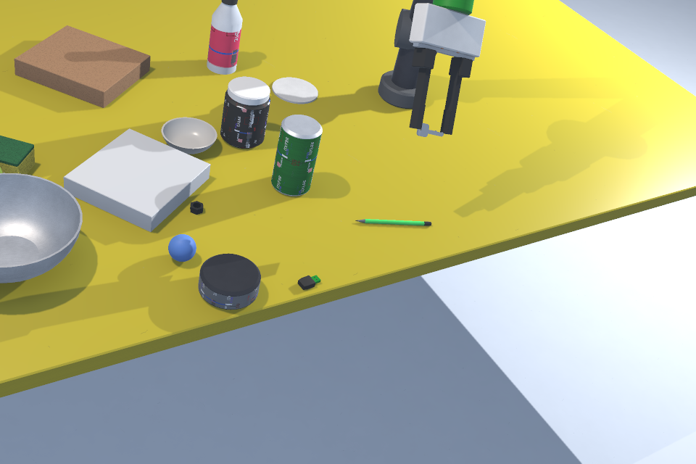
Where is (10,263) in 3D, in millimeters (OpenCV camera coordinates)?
(-459, 43, 1146)

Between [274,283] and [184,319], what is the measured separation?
5.92 inches

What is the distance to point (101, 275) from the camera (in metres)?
1.17

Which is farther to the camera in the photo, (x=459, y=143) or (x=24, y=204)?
(x=459, y=143)

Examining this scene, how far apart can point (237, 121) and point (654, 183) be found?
0.83 metres

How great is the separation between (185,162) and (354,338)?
0.86 m

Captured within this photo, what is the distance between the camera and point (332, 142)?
5.041 ft

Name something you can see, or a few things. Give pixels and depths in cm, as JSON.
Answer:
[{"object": "box", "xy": [83, 66], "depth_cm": 150.0}, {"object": "jar", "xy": [245, 112], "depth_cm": 141.2}]

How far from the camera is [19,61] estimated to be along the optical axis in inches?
58.04

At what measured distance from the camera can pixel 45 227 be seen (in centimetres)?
119.6

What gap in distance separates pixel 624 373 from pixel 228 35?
52.29 inches

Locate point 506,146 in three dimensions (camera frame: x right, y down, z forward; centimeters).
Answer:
(31.0, -16.6, 164.8)

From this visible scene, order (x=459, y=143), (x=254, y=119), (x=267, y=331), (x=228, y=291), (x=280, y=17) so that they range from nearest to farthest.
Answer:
(x=228, y=291)
(x=254, y=119)
(x=459, y=143)
(x=280, y=17)
(x=267, y=331)

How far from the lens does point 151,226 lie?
49.23 inches

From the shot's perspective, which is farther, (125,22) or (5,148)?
(125,22)

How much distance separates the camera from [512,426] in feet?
6.44

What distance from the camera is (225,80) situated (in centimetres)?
162.4

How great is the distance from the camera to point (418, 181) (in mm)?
1497
